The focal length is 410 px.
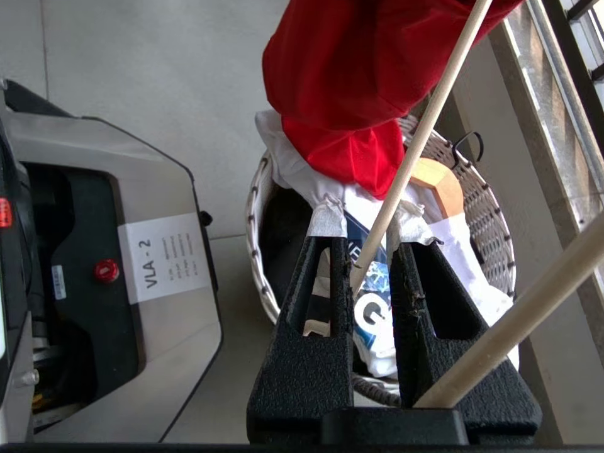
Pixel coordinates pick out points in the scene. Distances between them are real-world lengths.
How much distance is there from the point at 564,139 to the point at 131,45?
896 millimetres

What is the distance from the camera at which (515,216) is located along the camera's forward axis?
796mm

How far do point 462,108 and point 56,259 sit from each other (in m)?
0.852

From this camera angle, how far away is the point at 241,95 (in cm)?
92.0

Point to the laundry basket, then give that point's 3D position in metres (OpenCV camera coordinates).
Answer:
(480, 207), at (0.262, -0.028, 0.569)

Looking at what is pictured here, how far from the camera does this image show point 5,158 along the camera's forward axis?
306 mm

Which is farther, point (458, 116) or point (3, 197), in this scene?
point (458, 116)

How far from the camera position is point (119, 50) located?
885mm

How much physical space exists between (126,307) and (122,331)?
0.089ft

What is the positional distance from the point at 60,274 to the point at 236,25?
72.4 centimetres

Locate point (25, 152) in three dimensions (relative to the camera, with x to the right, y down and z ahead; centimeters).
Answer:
(-34.5, -9.3, 53.3)

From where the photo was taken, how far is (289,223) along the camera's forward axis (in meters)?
0.513

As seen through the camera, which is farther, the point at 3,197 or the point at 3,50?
the point at 3,50

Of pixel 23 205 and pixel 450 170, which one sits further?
pixel 450 170

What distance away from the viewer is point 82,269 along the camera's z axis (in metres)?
0.508

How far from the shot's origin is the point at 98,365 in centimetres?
47.5

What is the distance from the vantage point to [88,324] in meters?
0.490

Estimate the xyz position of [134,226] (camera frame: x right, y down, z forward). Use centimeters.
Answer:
(-20.9, -0.1, 52.8)
